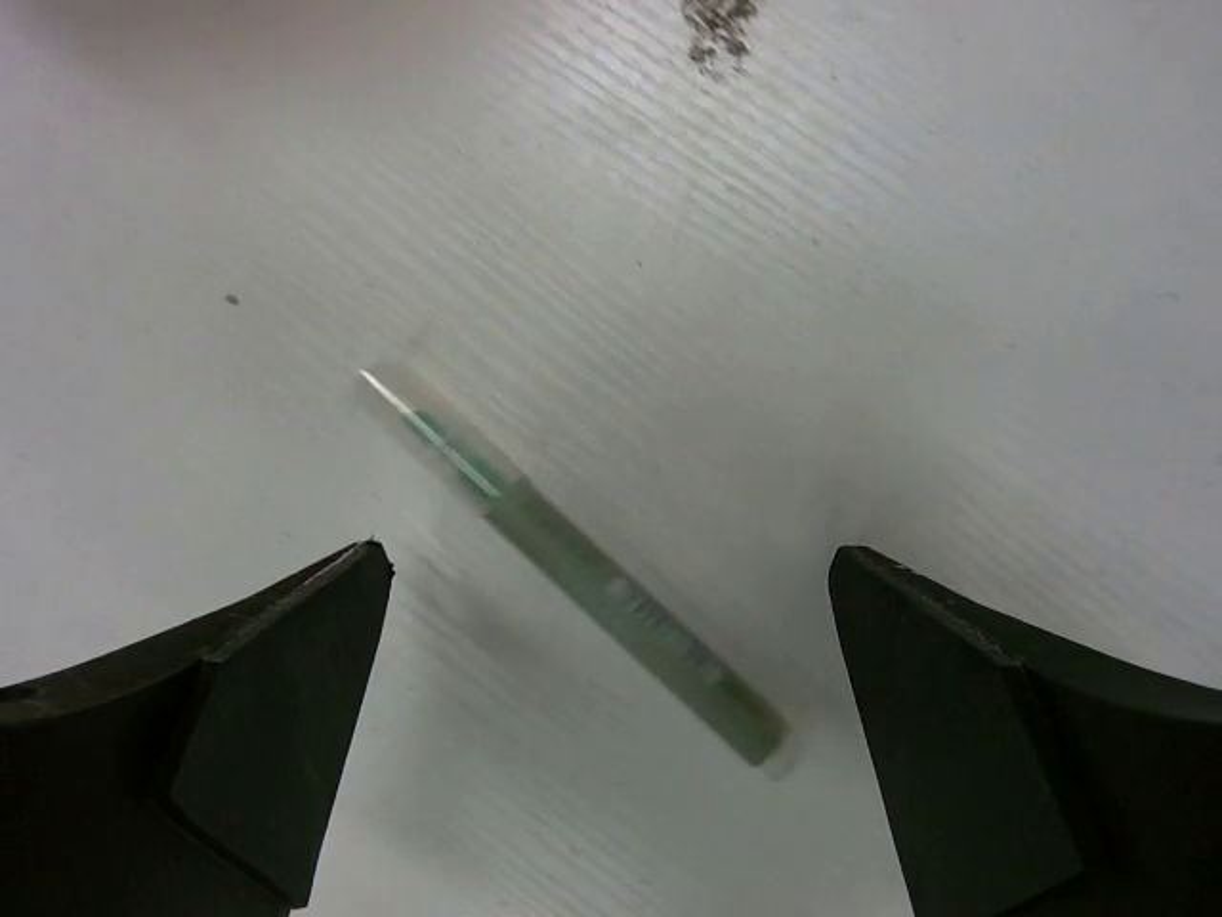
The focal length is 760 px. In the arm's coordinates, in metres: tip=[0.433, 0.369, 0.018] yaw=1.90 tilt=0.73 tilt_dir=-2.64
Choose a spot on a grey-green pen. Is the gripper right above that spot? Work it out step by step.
Grey-green pen: at (493, 486)
Spot straight below the gripper: (610, 551)
Gap right in the picture ≈ -0.025 m
Gap up in the picture ≈ 0.013 m
Picture right, in the arm's axes = (cos(yaw), sin(yaw)) = (cos(1.90), sin(1.90)) = (-0.323, 0.946)
Picture up, in the arm's axes = (-sin(yaw), cos(yaw)) = (-0.946, -0.323)
Move = gap right × picture right + gap up × picture up = -0.025 × (-0.323, 0.946) + 0.013 × (-0.946, -0.323) = (-0.004, -0.028) m
New position = tip + move = (0.433, 0.369) + (-0.004, -0.028) = (0.429, 0.341) m
Length of the move = √((-0.004)² + (-0.028)²) = 0.028 m
Lined up (within 0.02 m)? 0.028 ≥ 0.02, so no
